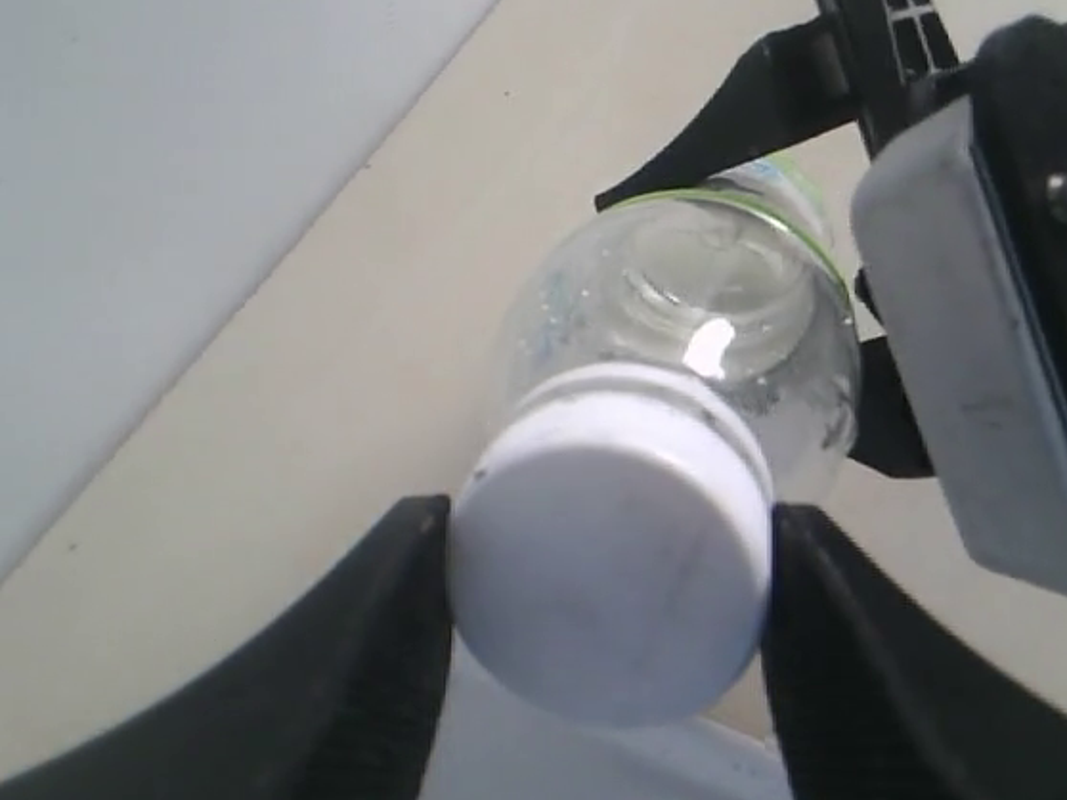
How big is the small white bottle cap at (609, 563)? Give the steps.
Real size ≈ 4.2 cm
Edges: (606, 724), (614, 364)
Apparent size = √((614 - 606)² + (724 - 364)²) = 360 px
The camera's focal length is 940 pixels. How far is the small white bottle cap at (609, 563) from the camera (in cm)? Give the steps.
Distance from the camera = focal length × real size / apparent size = 940 × 4.2 / 360 = 11.0 cm
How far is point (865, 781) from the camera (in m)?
0.080
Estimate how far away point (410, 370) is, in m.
0.349
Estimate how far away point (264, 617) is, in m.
0.329
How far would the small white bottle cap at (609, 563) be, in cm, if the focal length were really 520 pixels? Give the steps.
Distance from the camera = focal length × real size / apparent size = 520 × 4.2 / 360 = 6.1 cm
